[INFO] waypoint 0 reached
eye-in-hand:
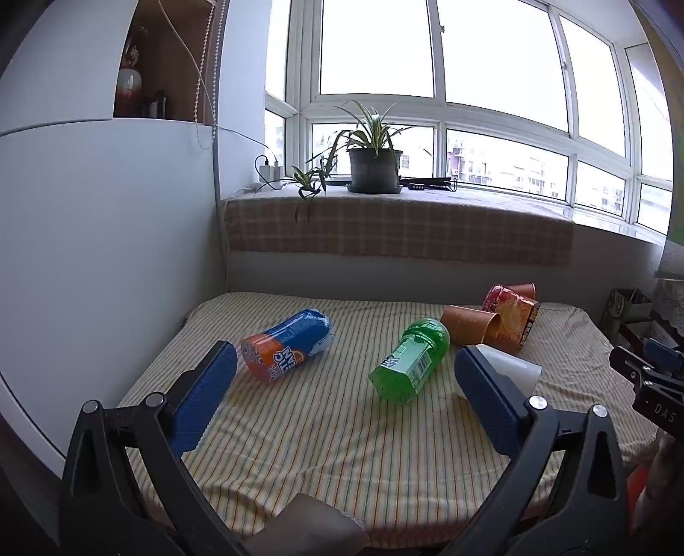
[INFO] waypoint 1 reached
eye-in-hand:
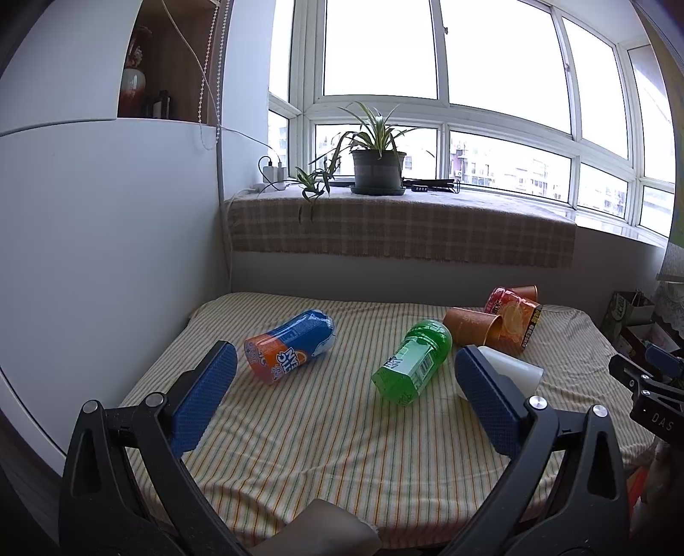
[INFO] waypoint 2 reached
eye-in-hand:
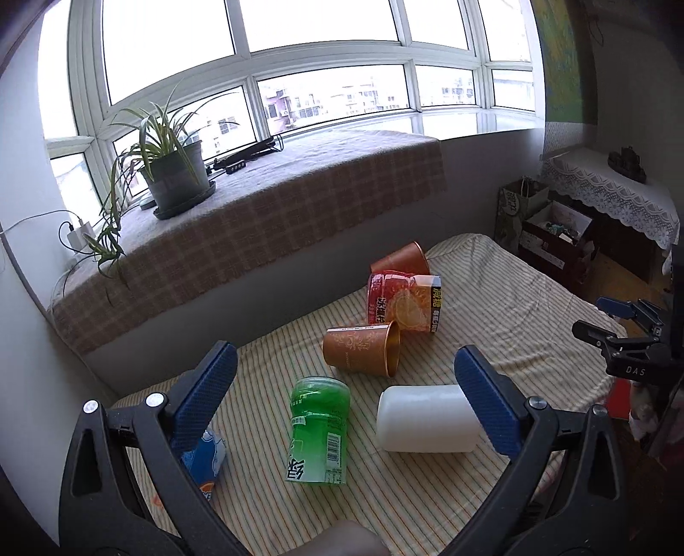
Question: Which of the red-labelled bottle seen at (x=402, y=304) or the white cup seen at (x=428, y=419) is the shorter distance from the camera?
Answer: white cup

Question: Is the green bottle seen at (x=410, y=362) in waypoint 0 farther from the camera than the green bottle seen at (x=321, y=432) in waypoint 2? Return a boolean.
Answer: true

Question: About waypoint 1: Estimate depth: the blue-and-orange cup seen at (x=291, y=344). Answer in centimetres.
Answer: 31.3

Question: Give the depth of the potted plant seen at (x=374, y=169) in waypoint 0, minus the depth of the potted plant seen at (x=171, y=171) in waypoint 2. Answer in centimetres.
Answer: 22.9

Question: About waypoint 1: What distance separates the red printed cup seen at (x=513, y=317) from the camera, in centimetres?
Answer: 34.5

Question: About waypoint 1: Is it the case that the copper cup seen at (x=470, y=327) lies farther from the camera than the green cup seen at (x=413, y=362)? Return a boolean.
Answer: true

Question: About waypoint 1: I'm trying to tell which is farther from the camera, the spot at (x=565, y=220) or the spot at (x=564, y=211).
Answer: spot at (x=564, y=211)

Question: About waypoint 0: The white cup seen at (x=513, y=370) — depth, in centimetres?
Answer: 22.7

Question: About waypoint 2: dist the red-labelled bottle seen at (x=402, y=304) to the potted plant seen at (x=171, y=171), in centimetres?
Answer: 44.7

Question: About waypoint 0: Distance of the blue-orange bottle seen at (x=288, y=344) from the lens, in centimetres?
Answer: 31.1

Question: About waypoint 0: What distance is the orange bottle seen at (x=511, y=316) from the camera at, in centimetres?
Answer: 34.6

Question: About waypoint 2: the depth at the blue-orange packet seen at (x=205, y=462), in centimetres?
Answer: 19.8

